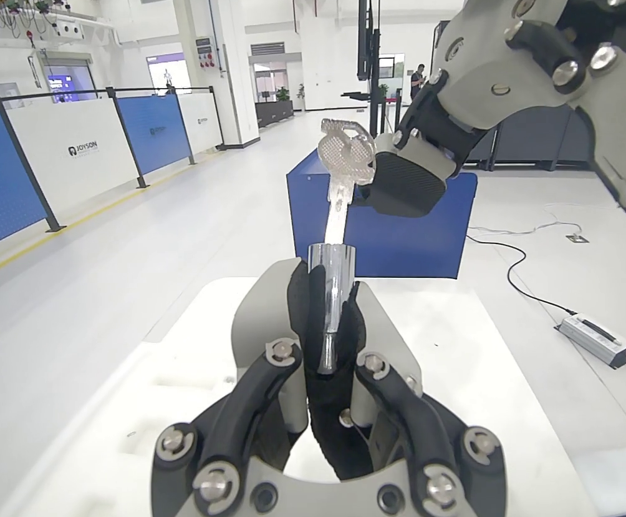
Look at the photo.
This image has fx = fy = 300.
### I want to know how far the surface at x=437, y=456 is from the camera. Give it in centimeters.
It's about 6.0 cm away.

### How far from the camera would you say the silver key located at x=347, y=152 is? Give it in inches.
About 5.1 in from the camera.

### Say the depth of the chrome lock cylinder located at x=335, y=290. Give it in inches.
The depth is 4.5 in.

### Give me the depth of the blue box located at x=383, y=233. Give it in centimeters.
Somewhere near 68.7 cm.

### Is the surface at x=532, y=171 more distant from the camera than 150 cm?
Yes

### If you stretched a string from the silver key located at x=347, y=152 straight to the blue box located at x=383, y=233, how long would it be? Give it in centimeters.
About 57.6 cm.

